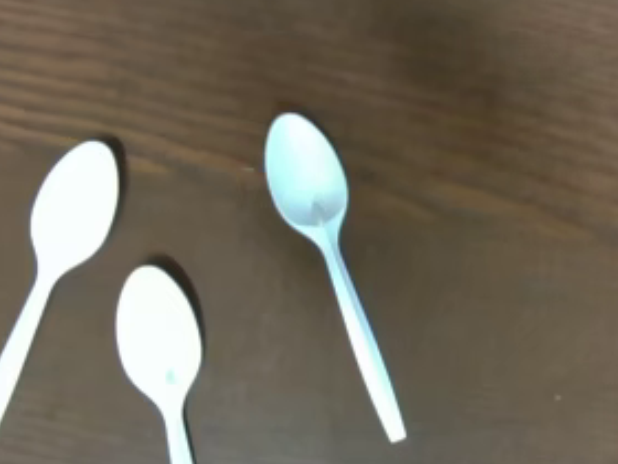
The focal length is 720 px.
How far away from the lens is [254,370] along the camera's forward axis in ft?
1.15

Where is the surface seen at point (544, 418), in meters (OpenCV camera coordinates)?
(0.118, 0.093, 0.343)

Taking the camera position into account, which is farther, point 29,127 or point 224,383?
point 29,127

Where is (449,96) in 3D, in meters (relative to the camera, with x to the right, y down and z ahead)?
(0.075, -0.072, 0.383)

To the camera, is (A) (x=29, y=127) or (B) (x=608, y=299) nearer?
(B) (x=608, y=299)

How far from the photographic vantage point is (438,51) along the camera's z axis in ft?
1.28

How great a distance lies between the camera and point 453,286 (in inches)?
14.14

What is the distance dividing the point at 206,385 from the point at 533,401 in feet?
0.53

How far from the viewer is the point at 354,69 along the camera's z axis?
387 mm

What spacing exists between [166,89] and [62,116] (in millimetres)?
53

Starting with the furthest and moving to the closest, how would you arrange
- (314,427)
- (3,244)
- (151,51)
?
(151,51) > (3,244) > (314,427)

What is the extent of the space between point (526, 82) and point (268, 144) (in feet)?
0.47

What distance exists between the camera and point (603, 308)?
356mm

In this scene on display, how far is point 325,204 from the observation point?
36.1 centimetres

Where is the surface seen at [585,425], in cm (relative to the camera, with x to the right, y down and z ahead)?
(13.9, 9.7, 34.2)

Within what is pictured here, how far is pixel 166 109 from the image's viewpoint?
38.2 centimetres

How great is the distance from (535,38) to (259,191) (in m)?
0.17

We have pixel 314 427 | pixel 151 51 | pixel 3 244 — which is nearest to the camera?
pixel 314 427

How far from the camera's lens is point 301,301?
358 millimetres

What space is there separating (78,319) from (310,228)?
0.395ft

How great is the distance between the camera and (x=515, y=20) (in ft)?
1.29

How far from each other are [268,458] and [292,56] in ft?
0.68
